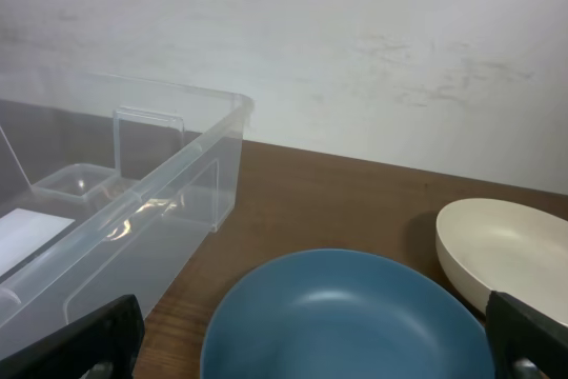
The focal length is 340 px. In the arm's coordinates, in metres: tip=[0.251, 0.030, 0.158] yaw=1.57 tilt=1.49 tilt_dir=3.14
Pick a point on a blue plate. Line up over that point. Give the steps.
Blue plate: pixel (340, 315)
Where the gripper would land: below the picture
Gap right in the picture ≈ 0.048 m
Gap up in the picture ≈ 0.149 m
Picture right, in the arm's axes = (cos(yaw), sin(yaw)) = (cos(1.57), sin(1.57)) = (0.001, 1.000)
Picture up, in the arm's axes = (-sin(yaw), cos(yaw)) = (-1.000, 0.001)
Move = gap right × picture right + gap up × picture up = 0.048 × (0.001, 1.000) + 0.149 × (-1.000, 0.001) = (-0.149, 0.048) m
Goal = tip + move = (0.251, 0.030) + (-0.149, 0.048) = (0.102, 0.078) m
Length of the move = √((-0.149)² + 0.048²) = 0.157 m
Lined up before moving (within 0.02 m)? 0.157 ≥ 0.02, so no
